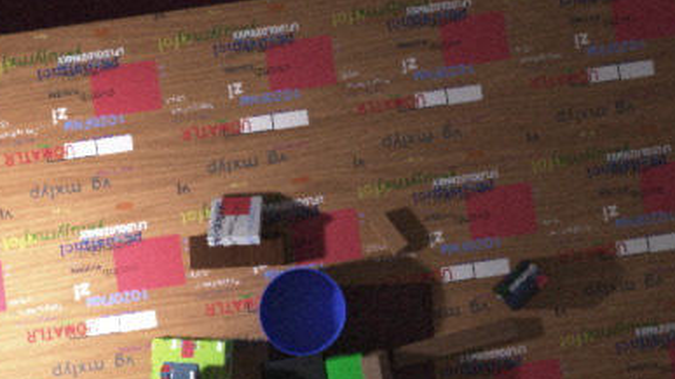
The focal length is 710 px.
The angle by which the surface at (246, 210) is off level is 37 degrees.
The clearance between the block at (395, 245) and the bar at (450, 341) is 0.134 metres.
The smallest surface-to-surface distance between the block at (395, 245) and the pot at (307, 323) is 0.096 metres.
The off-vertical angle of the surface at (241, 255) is 90 degrees.
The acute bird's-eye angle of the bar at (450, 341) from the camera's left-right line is 14 degrees.
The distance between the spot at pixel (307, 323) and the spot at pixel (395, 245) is 0.175 metres.
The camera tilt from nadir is 8 degrees.
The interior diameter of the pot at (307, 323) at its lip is 0.120 metres.
